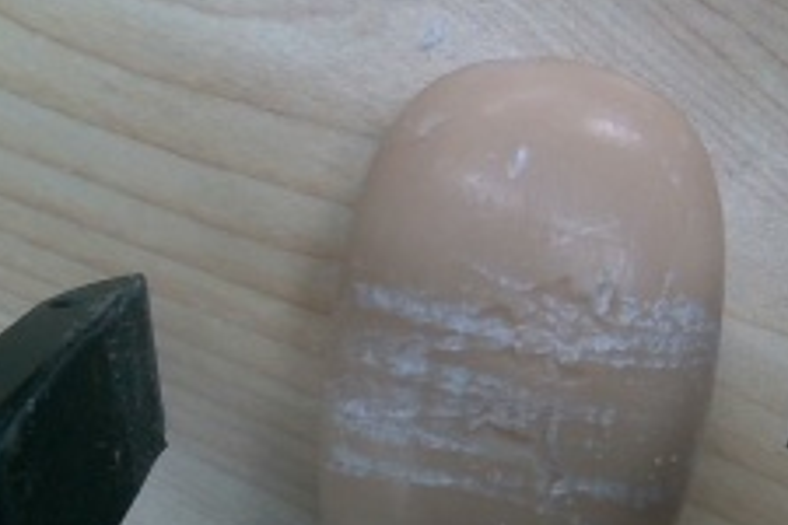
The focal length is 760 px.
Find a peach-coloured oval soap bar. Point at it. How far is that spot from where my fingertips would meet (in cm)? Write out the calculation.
Where the fingertips would meet: at (496, 334), depth ≈ 11.2 cm
Peach-coloured oval soap bar: at (527, 316), depth ≈ 10.5 cm
Ahead = object depth − fingertip depth = 10.5 − 11.2 = -0.7 cm
Right of the fingertips ≈ 0.4 cm
Down from the fingertips ≈ -0.3 cm
Total distance = √(ahead² + right² + down²) = √((-0.7)² + 0.4² + (-0.3)²) = 0.9 cm
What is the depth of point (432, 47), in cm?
12.7
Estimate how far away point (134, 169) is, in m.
0.126
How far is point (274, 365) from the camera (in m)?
0.130
